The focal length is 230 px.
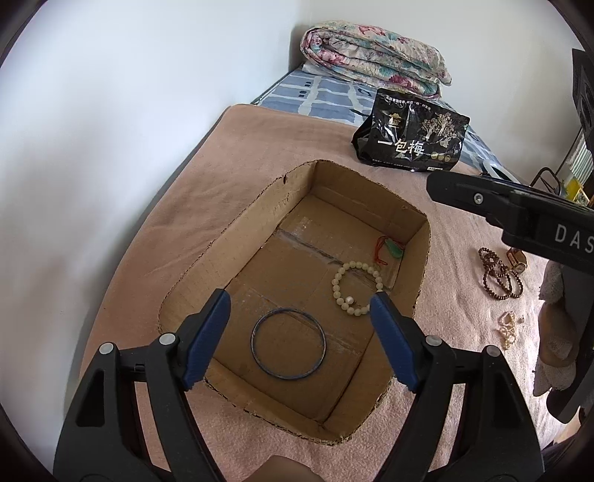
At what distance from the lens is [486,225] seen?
352mm

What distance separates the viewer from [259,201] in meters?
0.223

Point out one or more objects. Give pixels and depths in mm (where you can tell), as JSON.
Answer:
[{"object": "red cord", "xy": [378, 247]}, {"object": "thin dark bangle", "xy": [289, 344]}, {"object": "open cardboard box", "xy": [238, 241], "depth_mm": 214}, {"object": "pink blanket", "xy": [260, 141], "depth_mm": 404}, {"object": "cream bead bracelet", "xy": [355, 287]}]

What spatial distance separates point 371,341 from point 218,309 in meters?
0.170

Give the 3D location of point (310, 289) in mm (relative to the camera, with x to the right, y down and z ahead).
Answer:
(14, 58, 233)

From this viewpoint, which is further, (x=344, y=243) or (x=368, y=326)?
(x=344, y=243)

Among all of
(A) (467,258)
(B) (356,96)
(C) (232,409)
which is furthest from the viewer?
(B) (356,96)

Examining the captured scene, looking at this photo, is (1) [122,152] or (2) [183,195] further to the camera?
(2) [183,195]

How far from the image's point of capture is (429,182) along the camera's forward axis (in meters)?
0.112

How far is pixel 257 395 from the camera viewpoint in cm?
15.0

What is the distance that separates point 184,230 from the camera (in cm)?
26.1

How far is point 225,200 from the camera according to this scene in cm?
30.1

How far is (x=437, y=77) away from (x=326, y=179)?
3.329 feet

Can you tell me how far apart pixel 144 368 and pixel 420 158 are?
1.614 feet

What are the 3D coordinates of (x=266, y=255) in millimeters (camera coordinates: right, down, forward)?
(-34, 24, 252)

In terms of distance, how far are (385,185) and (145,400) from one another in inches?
17.68

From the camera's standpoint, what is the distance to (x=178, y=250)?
0.243 metres

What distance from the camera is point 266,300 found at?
0.219 meters
